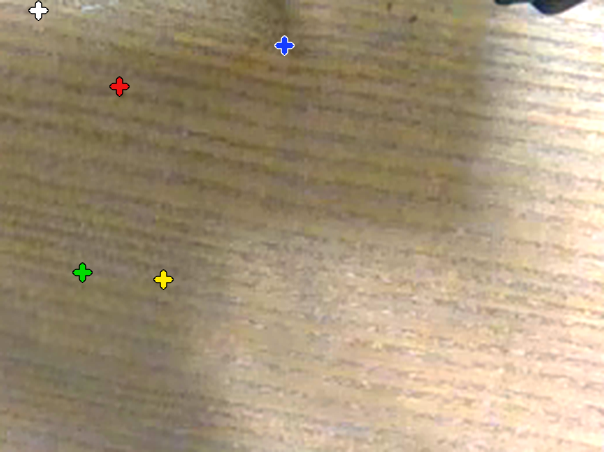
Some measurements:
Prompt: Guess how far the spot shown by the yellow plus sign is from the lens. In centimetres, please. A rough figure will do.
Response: 15

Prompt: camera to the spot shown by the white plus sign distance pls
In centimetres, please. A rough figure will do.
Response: 14

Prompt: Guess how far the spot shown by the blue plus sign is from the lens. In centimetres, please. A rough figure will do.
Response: 15

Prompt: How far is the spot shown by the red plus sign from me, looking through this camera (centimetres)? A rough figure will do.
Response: 15

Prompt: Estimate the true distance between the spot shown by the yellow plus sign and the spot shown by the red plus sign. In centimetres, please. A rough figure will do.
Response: 4

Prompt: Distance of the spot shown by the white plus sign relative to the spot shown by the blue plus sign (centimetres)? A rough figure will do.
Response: 5

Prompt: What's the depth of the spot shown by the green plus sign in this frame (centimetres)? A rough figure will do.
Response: 15

